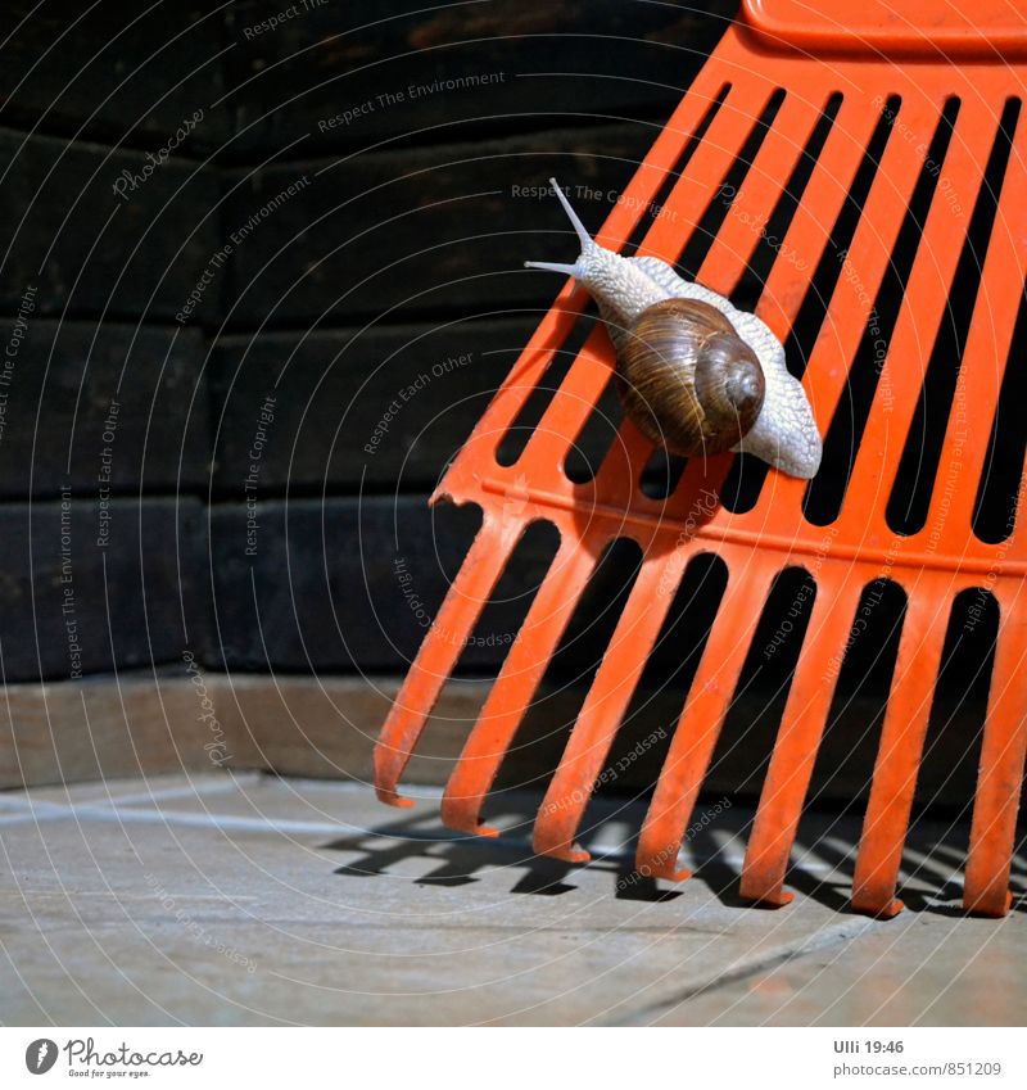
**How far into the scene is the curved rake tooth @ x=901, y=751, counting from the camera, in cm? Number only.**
53.3

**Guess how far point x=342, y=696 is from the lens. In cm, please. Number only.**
69.6

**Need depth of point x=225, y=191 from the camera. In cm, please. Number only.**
70.4

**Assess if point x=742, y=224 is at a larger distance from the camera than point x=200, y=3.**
No

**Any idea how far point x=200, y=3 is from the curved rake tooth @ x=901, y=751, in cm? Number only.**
34.4

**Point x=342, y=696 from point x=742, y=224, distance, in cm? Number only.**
22.2

